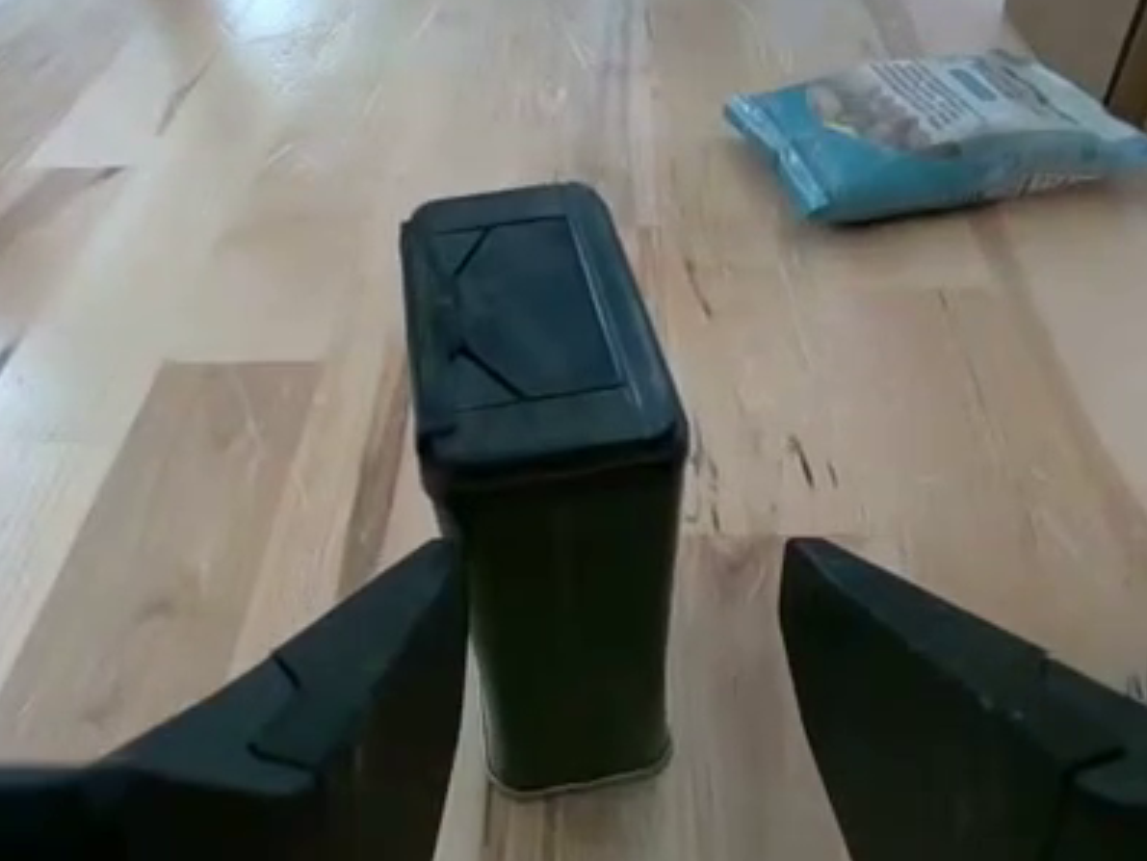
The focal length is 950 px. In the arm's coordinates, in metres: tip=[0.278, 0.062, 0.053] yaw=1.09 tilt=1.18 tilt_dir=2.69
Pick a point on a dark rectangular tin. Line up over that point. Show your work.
Dark rectangular tin: at (547, 492)
Where the gripper would land: (638, 847)
Offset right in the image ≈ -0.009 m
Offset up in the image ≈ 0.006 m
Image right, in the arm's axes = (cos(yaw), sin(yaw)) = (cos(1.09), sin(1.09)) = (0.462, 0.887)
Image up, in the arm's axes = (-sin(yaw), cos(yaw)) = (-0.887, 0.462)
Move = offset right × image right + offset up × image up = -0.009 × (0.462, 0.887) + 0.006 × (-0.887, 0.462) = (-0.009, -0.005) m
Target = tip + move = (0.278, 0.062) + (-0.009, -0.005) = (0.269, 0.057) m
Distance to move = √((-0.009)² + (-0.005)²) = 0.010 m
Lined up already (within 0.02 m)? 0.010 < 0.02, so yes
